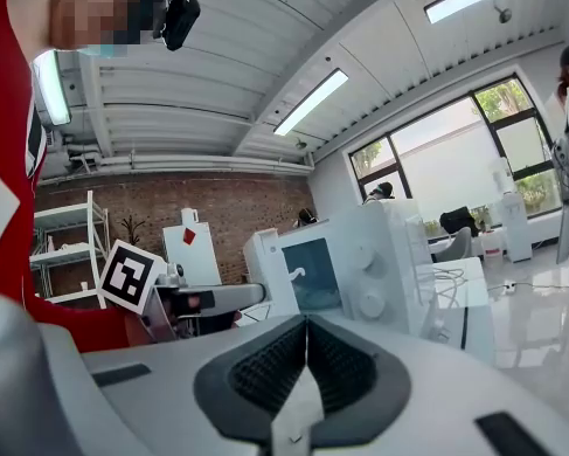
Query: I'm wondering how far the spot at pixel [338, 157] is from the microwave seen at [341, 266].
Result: 3.56 m
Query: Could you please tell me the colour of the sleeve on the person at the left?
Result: Red.
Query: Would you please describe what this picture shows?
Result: A wide-angle view over a dark gripper shows a bright room with a brick wall, white shelves, a white microwave-like appliance, large windows, and a person close by on the left.
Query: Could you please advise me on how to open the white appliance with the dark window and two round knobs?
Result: Pull its door open gently from the edge, keeping the gripper clear of the knobs.
